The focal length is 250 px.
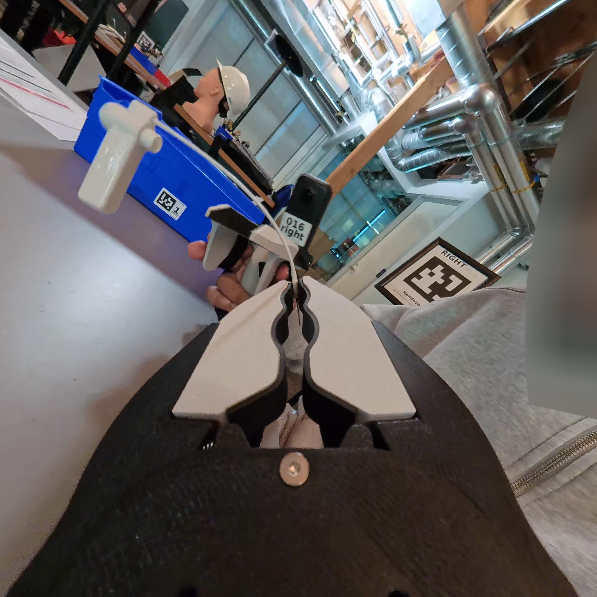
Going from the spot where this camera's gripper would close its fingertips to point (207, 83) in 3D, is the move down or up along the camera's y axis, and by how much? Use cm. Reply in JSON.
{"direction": "up", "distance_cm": 119.6}

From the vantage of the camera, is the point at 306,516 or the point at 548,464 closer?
the point at 306,516

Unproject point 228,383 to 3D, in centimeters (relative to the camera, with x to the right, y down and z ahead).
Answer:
(-2.0, 2.4, 7.2)

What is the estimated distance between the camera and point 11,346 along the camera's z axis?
0.459ft

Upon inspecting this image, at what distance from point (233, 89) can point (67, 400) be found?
5.847 ft

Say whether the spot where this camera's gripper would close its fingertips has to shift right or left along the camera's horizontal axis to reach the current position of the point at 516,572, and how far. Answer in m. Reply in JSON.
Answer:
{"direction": "right", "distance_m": 0.035}

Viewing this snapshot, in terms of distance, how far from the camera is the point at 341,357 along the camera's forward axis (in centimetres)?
8.0

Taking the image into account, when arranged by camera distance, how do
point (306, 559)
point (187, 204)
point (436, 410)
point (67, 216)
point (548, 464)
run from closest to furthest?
point (306, 559) < point (436, 410) < point (548, 464) < point (67, 216) < point (187, 204)

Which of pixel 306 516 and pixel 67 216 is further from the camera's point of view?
pixel 67 216

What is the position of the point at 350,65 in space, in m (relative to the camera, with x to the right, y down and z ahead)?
(0.752, -3.360, 3.616)

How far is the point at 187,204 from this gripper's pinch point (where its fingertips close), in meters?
0.33

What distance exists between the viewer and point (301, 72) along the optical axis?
8.793 feet

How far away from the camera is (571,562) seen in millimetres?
149

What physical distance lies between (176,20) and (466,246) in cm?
578.1

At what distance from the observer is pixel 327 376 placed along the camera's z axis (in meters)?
0.07

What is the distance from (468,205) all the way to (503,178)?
1.371ft

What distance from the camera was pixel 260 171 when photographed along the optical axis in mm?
1631

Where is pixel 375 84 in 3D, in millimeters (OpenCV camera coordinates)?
(1147, -3172, 3717)

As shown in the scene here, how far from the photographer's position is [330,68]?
426.4 centimetres

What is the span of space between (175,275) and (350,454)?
1.041 ft

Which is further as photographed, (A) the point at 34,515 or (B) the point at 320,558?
(A) the point at 34,515

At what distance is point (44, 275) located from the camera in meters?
0.18

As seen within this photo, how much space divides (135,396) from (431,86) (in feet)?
11.42

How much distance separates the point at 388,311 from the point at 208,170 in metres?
0.47

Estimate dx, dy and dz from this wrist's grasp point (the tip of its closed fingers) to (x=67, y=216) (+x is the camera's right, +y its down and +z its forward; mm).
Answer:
(-225, -71, 101)

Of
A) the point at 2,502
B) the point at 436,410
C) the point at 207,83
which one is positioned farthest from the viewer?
the point at 207,83

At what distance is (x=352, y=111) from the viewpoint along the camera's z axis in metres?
4.58
